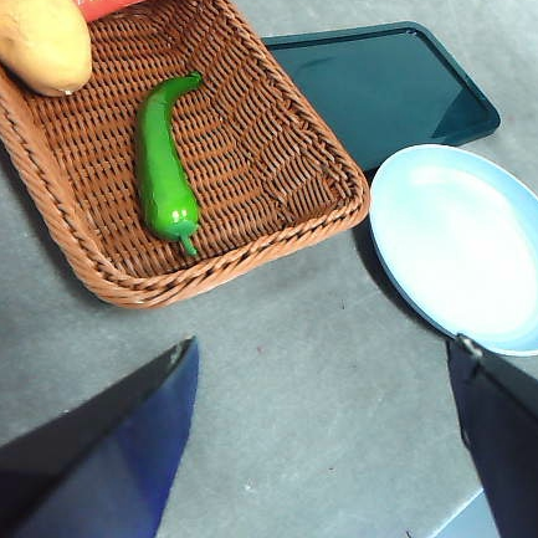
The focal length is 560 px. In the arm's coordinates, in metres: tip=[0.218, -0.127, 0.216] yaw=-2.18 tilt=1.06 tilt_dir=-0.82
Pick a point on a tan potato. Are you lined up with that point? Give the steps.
Tan potato: at (26, 22)
Going straight down, the gripper lands at: (185, 532)
Offset right in the image ≈ -0.143 m
Offset up in the image ≈ 0.249 m
Image right, in the arm's axes = (cos(yaw), sin(yaw)) = (cos(-2.18), sin(-2.18)) = (-0.572, -0.820)
Image up, in the arm's axes = (-sin(yaw), cos(yaw)) = (0.820, -0.572)
Move = offset right × image right + offset up × image up = -0.143 × (-0.572, -0.820) + 0.249 × (0.820, -0.572) = (0.286, -0.025) m
New position = tip + move = (0.218, -0.127) + (0.286, -0.025) = (0.504, -0.152) m
Distance to move = √(0.286² + (-0.025)²) = 0.287 m
Lined up (within 0.02 m)? 0.287 ≥ 0.02, so no
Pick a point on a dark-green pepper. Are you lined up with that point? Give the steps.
Dark-green pepper: at (164, 168)
Going straight down, the gripper lands at: (185, 532)
Offset right in the image ≈ -0.050 m
Offset up in the image ≈ 0.190 m
Image right, in the arm's axes = (cos(yaw), sin(yaw)) = (cos(-2.18), sin(-2.18)) = (-0.572, -0.820)
Image up, in the arm's axes = (-sin(yaw), cos(yaw)) = (0.820, -0.572)
Move = offset right × image right + offset up × image up = -0.050 × (-0.572, -0.820) + 0.190 × (0.820, -0.572) = (0.184, -0.068) m
New position = tip + move = (0.218, -0.127) + (0.184, -0.068) = (0.402, -0.195) m
Distance to move = √(0.184² + (-0.068)²) = 0.196 m
Lined up (within 0.02 m)? 0.196 ≥ 0.02, so no
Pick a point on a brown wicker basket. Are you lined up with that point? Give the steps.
Brown wicker basket: at (293, 208)
Going straight down, the gripper lands at: (185, 532)
Offset right in the image ≈ 0.042 m
Offset up in the image ≈ 0.207 m
Image right, in the arm's axes = (cos(yaw), sin(yaw)) = (cos(-2.18), sin(-2.18)) = (-0.572, -0.820)
Image up, in the arm's axes = (-sin(yaw), cos(yaw)) = (0.820, -0.572)
Move = offset right × image right + offset up × image up = 0.042 × (-0.572, -0.820) + 0.207 × (0.820, -0.572) = (0.146, -0.153) m
New position = tip + move = (0.218, -0.127) + (0.146, -0.153) = (0.364, -0.280) m
Distance to move = √(0.146² + (-0.153)²) = 0.211 m
Lined up (within 0.02 m)? 0.211 ≥ 0.02, so no
